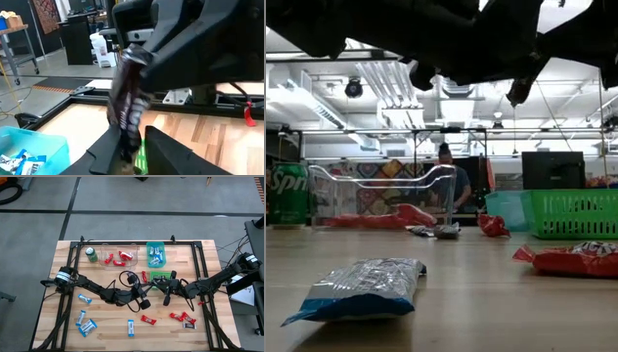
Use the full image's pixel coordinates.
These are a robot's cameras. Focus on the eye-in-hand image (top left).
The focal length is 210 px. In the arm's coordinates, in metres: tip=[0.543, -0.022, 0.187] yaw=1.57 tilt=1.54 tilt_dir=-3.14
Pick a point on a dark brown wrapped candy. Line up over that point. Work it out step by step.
Dark brown wrapped candy: at (124, 106)
Going straight down, the gripper lands at: (133, 134)
Offset right in the image ≈ -0.002 m
Offset up in the image ≈ -0.002 m
Image right, in the arm's axes = (cos(yaw), sin(yaw)) = (cos(1.57), sin(1.57)) = (0.001, 1.000)
Image up, in the arm's axes = (-sin(yaw), cos(yaw)) = (-1.000, 0.001)
Move = offset right · image right + offset up · image up = -0.002 · (0.001, 1.000) + (-0.002) · (-1.000, 0.001) = (0.002, -0.002) m
Target = tip + move = (0.543, -0.022) + (0.002, -0.002) = (0.545, -0.024) m
Distance to move = √(0.002² + (-0.002)²) = 0.003 m
Lined up before moving (within 0.02 m)? 0.003 < 0.02, so yes
